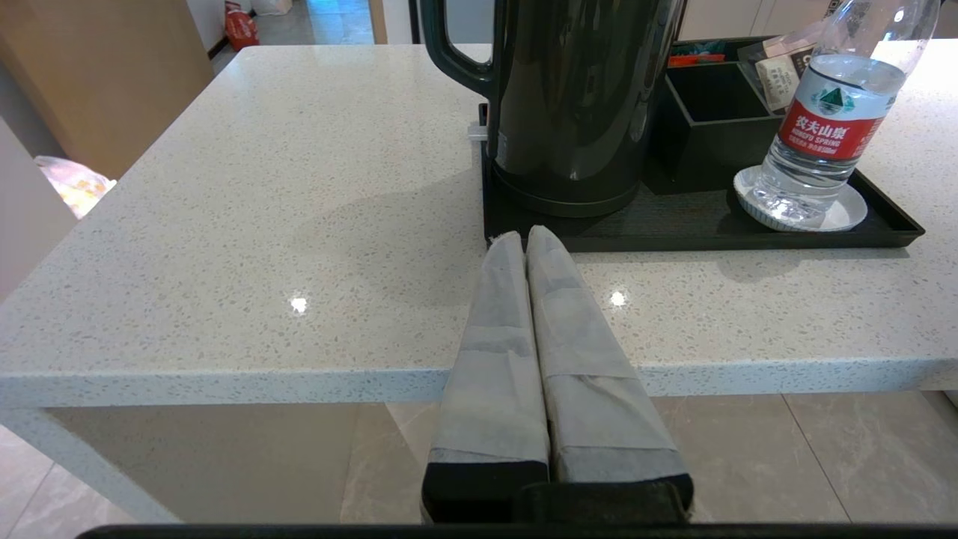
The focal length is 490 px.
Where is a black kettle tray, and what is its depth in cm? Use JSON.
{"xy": [670, 221], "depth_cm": 43.8}
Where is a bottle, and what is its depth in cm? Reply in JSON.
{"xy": [876, 34], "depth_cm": 33.6}
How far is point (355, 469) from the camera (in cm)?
119.3
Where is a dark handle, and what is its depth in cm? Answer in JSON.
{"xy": [467, 72], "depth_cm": 39.8}
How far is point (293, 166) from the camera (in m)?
0.502
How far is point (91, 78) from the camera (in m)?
1.960
